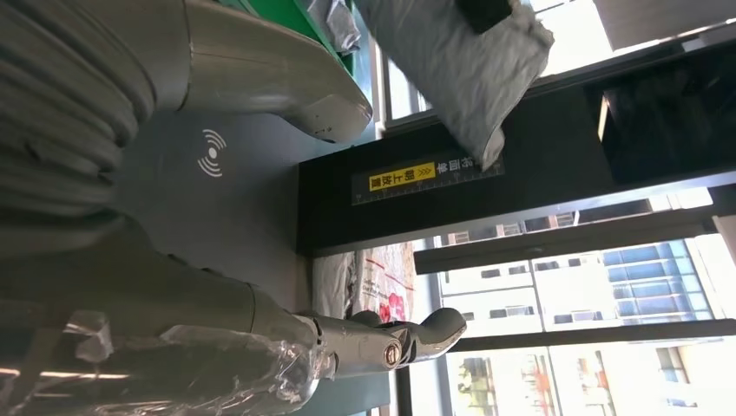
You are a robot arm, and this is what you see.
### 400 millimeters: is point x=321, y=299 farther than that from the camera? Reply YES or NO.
YES

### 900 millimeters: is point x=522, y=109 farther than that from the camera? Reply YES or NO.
NO

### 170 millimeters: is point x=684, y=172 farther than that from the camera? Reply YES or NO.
YES

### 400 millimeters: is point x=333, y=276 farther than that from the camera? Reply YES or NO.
YES

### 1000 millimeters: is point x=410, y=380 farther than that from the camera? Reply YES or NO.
YES

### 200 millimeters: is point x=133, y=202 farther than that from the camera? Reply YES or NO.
YES

